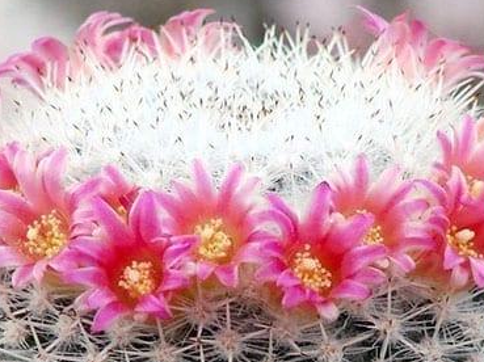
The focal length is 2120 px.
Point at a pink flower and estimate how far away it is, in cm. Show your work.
Position in the image: (127, 264)
Edges: (105, 328), (148, 192)
Size in the image = √((148 - 105)² + (328 - 192)²) = 143 px
Actual size ≈ 1.6 cm
Depth = focal length × actual size / size in the image = 2120 × 1.6 / 143 = 23.7 cm
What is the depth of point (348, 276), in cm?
23.0
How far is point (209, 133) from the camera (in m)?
0.246
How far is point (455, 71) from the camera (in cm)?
26.8
